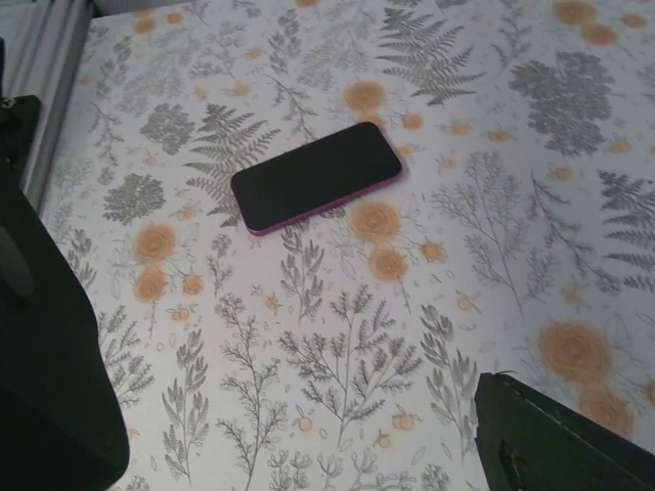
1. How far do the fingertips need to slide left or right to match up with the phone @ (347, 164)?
5.2 centimetres right, approximately.
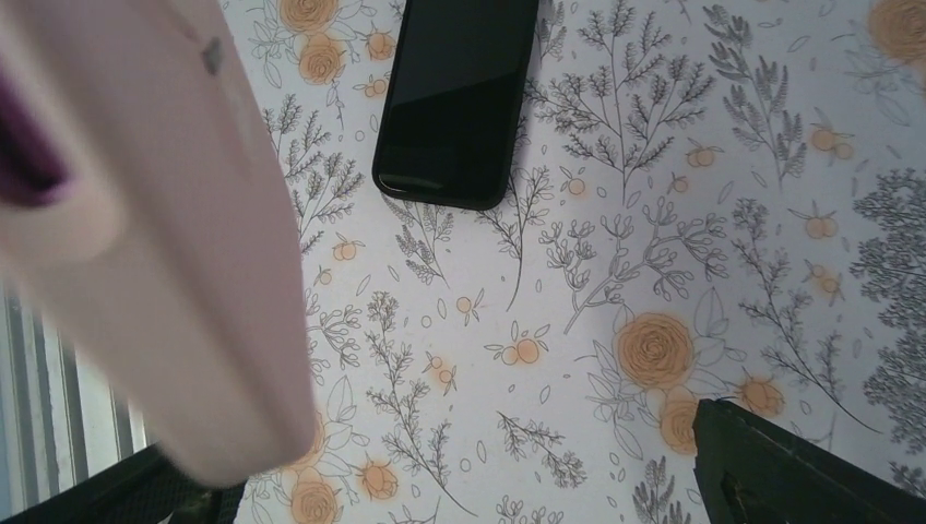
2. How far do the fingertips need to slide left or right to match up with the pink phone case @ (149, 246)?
2.2 centimetres left, approximately.
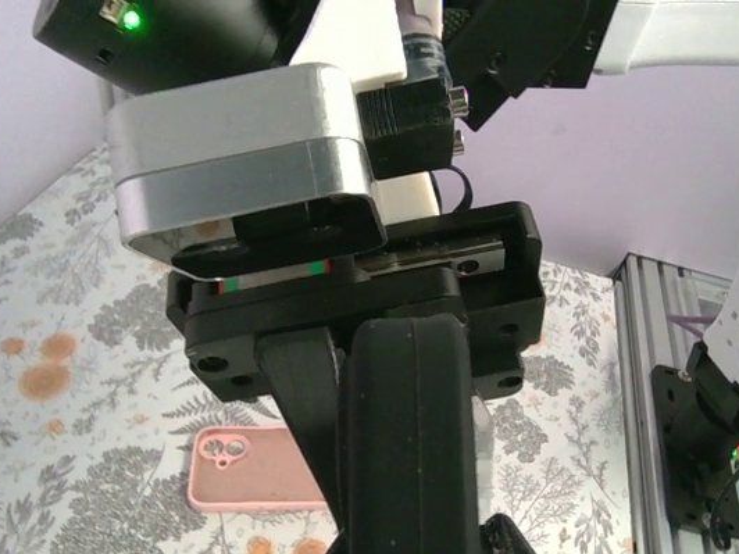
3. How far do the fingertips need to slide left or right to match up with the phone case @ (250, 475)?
14.4 centimetres left, approximately.
